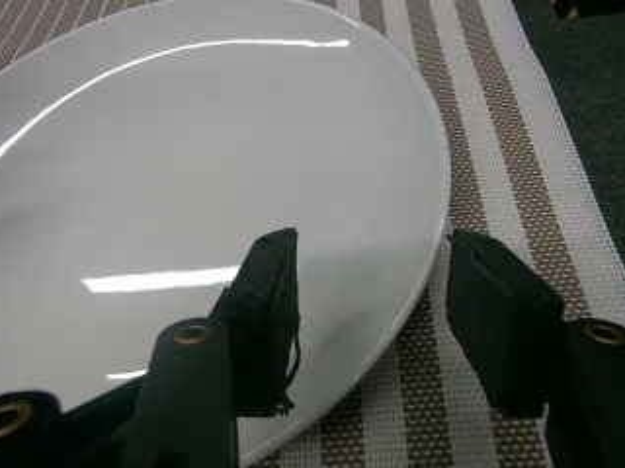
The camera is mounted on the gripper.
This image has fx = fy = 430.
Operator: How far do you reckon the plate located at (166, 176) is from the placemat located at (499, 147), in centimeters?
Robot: Close to 12.8 cm.
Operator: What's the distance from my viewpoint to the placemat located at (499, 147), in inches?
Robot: Around 6.0 in.
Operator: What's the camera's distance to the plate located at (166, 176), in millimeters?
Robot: Somewhere near 171 mm.
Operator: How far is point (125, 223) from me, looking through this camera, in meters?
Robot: About 0.160 m.
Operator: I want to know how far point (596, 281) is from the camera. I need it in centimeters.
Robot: Its depth is about 12.3 cm.
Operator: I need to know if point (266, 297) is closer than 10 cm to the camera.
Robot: yep
